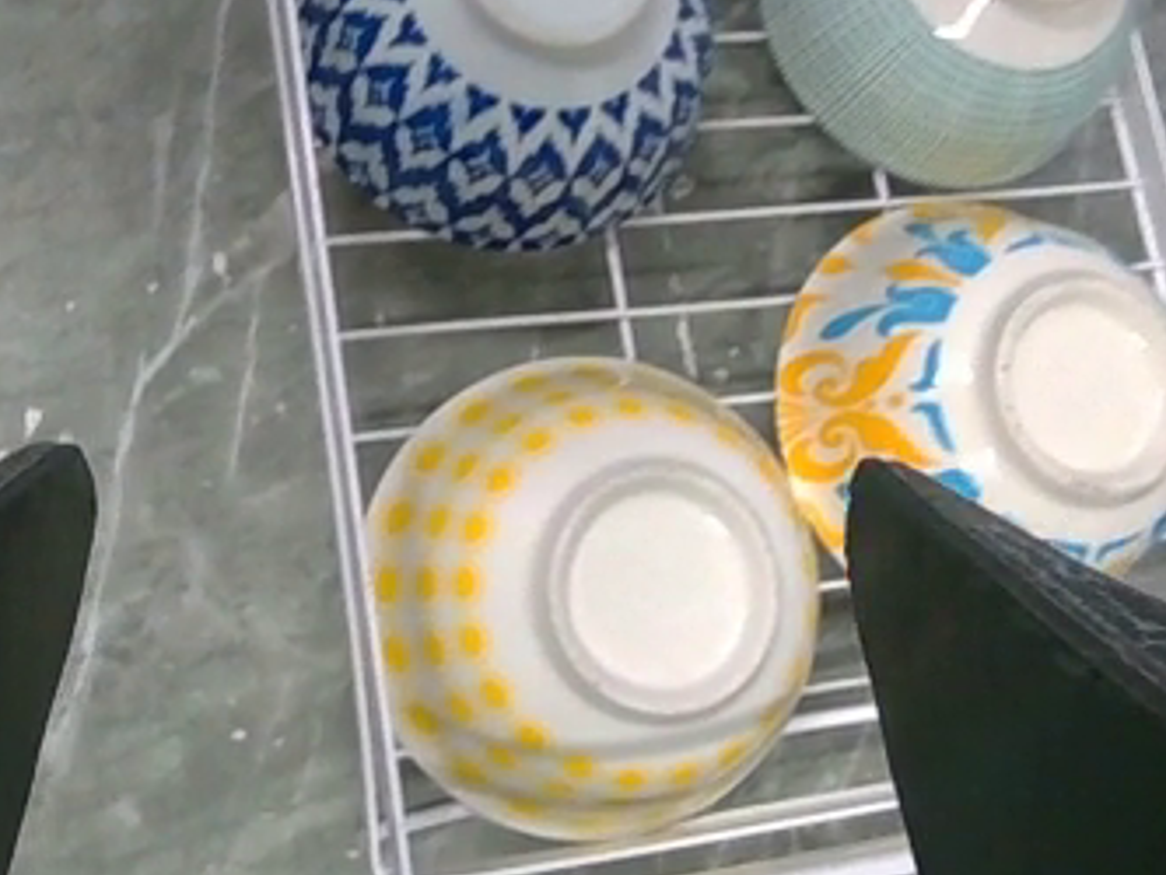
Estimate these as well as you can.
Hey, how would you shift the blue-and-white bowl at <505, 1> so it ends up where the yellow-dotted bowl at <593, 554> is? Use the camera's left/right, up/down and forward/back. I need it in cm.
1.9 cm right / 12.5 cm down / 1.8 cm back.
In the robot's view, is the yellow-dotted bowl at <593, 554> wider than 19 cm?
No.
